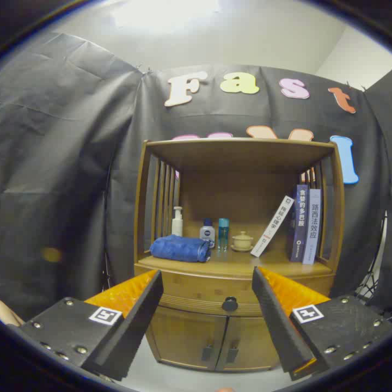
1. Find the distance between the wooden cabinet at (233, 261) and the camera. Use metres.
0.516 metres.
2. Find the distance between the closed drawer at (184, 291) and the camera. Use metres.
0.404 metres.
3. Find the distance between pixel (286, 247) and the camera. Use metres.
0.652 metres.
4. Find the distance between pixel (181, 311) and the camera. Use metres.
0.387 metres.
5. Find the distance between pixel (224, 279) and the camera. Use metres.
0.389 metres.
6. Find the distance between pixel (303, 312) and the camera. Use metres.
0.057 metres.
